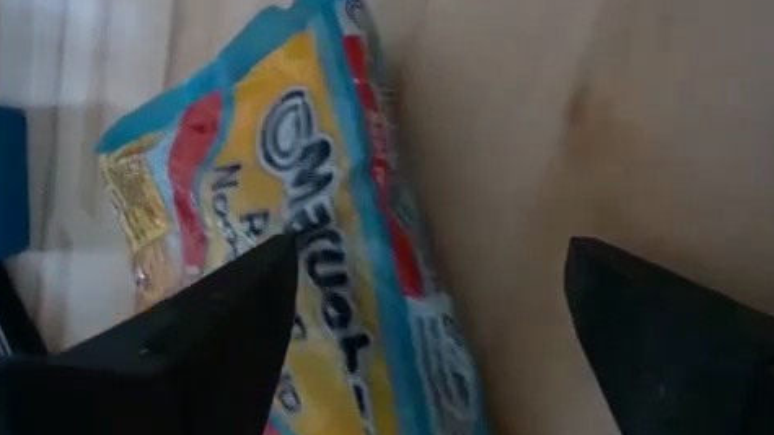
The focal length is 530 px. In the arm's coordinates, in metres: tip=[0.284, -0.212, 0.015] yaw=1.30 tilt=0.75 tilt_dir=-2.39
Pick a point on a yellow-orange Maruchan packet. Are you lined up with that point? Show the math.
Yellow-orange Maruchan packet: pixel (250, 157)
Where the gripper would land if it went straight down: (503, 245)
Gap right in the picture ≈ -0.044 m
Gap up in the picture ≈ 0.022 m
Picture right, in the arm's axes = (cos(yaw), sin(yaw)) = (cos(1.30), sin(1.30)) = (0.267, 0.964)
Picture up, in the arm's axes = (-sin(yaw), cos(yaw)) = (-0.964, 0.267)
Move = gap right × picture right + gap up × picture up = -0.044 × (0.267, 0.964) + 0.022 × (-0.964, 0.267) = (-0.033, -0.037) m
New position = tip + move = (0.284, -0.212) + (-0.033, -0.037) = (0.251, -0.249) m
Distance to move = √((-0.033)² + (-0.037)²) = 0.050 m
Lined up (within 0.02 m)? 0.050 ≥ 0.02, so no
